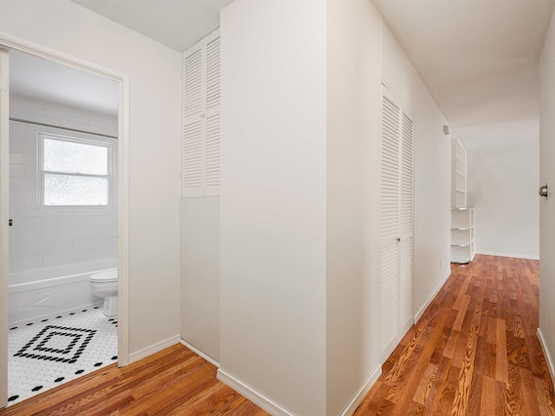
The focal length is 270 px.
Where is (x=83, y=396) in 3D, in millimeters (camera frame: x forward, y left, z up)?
(1740, 1234, -1204)

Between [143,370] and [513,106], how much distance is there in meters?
5.34

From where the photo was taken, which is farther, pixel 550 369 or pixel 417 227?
pixel 417 227

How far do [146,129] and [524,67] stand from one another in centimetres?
366

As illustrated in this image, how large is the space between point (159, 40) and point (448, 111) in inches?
152

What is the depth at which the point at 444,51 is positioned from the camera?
2.40 m

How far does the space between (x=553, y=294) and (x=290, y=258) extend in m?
1.88

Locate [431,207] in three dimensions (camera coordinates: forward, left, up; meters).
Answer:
(3.29, -1.88, 0.01)

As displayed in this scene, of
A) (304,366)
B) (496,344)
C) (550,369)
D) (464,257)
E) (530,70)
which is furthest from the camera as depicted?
(464,257)

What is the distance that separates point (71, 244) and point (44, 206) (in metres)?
0.58

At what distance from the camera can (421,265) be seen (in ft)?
9.61

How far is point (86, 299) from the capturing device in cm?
334

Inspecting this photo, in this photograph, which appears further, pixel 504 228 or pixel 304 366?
pixel 504 228

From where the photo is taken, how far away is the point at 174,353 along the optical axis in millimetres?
2248

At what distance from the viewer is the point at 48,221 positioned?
3508 millimetres

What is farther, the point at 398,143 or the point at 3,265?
the point at 398,143

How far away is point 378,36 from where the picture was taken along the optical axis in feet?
6.28

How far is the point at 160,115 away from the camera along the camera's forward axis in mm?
2320

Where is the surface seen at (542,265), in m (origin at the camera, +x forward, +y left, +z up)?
(2.34, -2.31, -0.50)

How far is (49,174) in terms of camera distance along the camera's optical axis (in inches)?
140

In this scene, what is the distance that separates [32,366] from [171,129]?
2115mm

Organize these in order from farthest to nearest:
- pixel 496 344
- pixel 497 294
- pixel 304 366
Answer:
pixel 497 294
pixel 496 344
pixel 304 366

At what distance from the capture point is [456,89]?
3.20 meters
